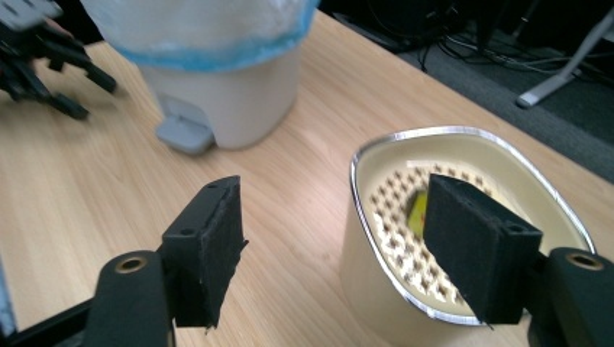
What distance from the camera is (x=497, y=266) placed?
0.225 feet

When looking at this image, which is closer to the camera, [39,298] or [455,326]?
[455,326]

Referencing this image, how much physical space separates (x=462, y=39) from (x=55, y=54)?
2087mm

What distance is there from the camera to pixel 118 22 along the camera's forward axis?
267mm

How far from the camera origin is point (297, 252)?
0.324 metres

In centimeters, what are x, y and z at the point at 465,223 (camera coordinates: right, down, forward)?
(4.1, 1.3, 8.0)

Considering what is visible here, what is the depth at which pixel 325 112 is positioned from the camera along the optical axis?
0.457m

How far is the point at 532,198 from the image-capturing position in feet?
0.755

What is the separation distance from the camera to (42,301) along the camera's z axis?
0.284 meters

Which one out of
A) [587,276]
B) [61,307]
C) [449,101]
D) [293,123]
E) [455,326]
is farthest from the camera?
[449,101]

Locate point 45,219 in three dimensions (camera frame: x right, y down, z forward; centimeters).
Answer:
(-27.9, 4.9, 33.4)

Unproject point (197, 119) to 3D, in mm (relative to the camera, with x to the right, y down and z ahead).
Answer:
(-130, -65, 376)

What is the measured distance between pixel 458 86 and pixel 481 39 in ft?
0.791

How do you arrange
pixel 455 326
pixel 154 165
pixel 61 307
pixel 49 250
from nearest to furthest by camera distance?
1. pixel 455 326
2. pixel 61 307
3. pixel 49 250
4. pixel 154 165

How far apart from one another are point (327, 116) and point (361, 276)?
0.268 meters

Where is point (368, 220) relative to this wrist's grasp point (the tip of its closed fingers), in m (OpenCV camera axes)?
(0.034, 0.026, 0.105)

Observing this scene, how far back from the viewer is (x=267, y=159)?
0.397m

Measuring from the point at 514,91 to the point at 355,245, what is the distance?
180.4 centimetres

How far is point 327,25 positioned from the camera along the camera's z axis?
2.009ft

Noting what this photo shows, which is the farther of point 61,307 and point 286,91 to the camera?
point 286,91

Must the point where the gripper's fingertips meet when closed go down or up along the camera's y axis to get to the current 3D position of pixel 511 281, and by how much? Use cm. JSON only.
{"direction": "down", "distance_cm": 1.7}

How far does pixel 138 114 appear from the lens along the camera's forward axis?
0.440 metres

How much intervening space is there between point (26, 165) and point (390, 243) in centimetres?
43.0

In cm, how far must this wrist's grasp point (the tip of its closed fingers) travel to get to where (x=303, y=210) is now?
24.5

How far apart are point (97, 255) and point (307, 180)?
23.3cm

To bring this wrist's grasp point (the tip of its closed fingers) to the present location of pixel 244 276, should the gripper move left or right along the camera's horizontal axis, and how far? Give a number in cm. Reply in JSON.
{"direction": "left", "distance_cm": 7.0}
